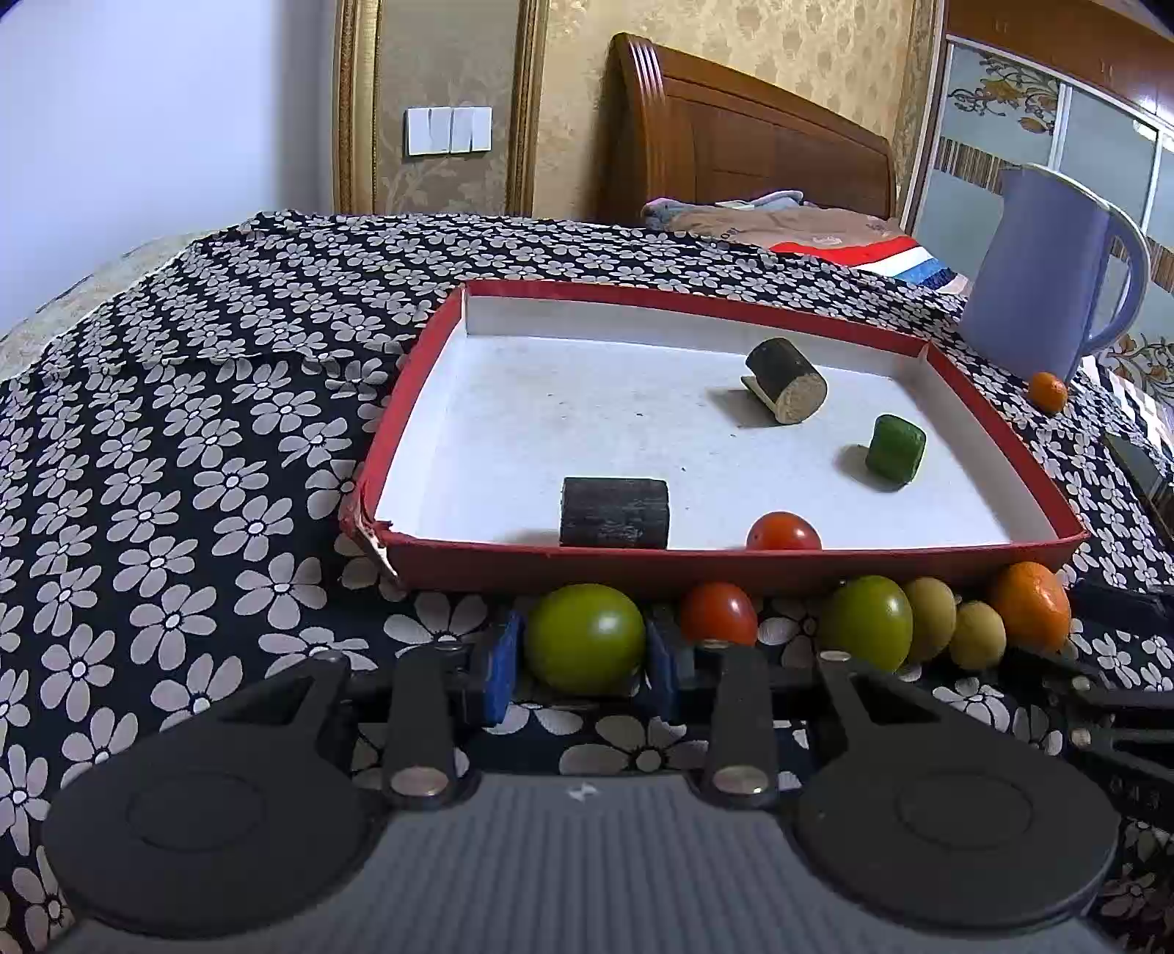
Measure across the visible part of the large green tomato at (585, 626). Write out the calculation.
True size ≈ 3.0 cm
Opposite edges: (585, 584), (585, 696)
Size in pixels = 696 - 584 = 112 px
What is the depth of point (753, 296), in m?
0.45
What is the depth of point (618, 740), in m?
0.13
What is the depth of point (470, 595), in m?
0.18
